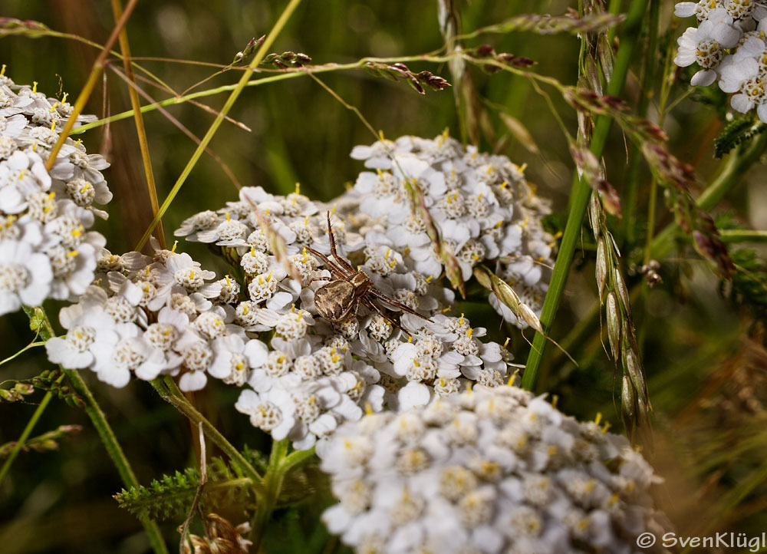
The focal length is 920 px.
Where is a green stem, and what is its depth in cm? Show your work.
Pixel: (208, 427)
Edges: (157, 379), (263, 486)
Apparent size = √((263 − 157)² + (486 − 379)²) = 151 px
True size ≈ 1.7 cm
Depth = focal length × true size / apparent size = 920 × 1.7 / 151 = 10.4 cm
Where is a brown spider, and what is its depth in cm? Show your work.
Pixel: (348, 288)
Edges: (307, 248), (400, 328)
Apparent size = √((400 − 307)² + (328 − 248)²) = 123 px
True size ≈ 1.4 cm
Depth = focal length × true size / apparent size = 920 × 1.4 / 123 = 10.5 cm
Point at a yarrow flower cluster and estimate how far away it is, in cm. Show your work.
Pixel: (349, 346)
Edges: (188, 219), (455, 392)
Apparent size = √((455 − 188)² + (392 − 219)²) = 318 px
True size ≈ 3.7 cm
Depth = focal length × true size / apparent size = 920 × 3.7 / 318 = 10.7 cm
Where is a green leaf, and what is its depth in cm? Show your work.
Pixel: (184, 492)
Edges: (120, 505), (248, 480)
Apparent size = √((248 − 120)² + (505 − 480)²) = 130 px
True size ≈ 1.5 cm
Depth = focal length × true size / apparent size = 920 × 1.5 / 130 = 10.6 cm
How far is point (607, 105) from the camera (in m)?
0.087
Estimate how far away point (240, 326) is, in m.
0.103
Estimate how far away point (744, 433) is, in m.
0.141
